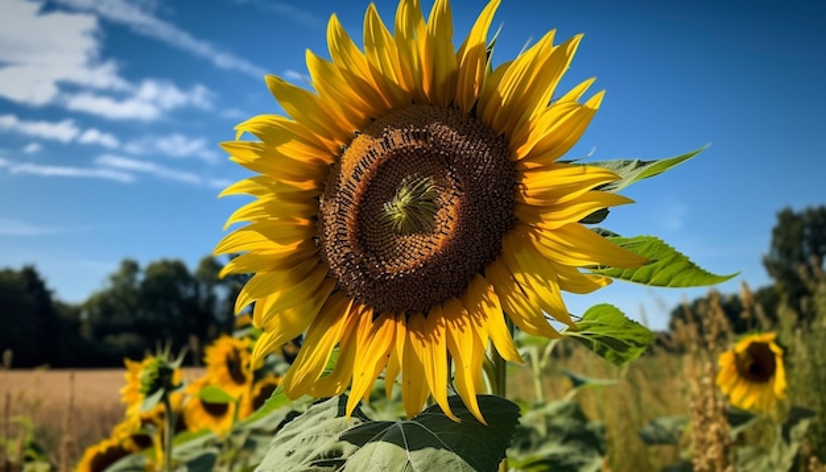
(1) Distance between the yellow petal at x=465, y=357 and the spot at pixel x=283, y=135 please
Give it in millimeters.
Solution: about 208 mm
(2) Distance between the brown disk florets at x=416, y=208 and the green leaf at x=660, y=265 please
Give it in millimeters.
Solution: about 174 mm
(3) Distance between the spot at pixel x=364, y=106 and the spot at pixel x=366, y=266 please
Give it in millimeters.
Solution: about 115 mm
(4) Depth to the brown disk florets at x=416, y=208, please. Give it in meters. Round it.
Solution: about 0.85 m
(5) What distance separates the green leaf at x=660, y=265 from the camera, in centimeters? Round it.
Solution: about 80 cm
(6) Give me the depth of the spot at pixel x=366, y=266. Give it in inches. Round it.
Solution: about 33 in
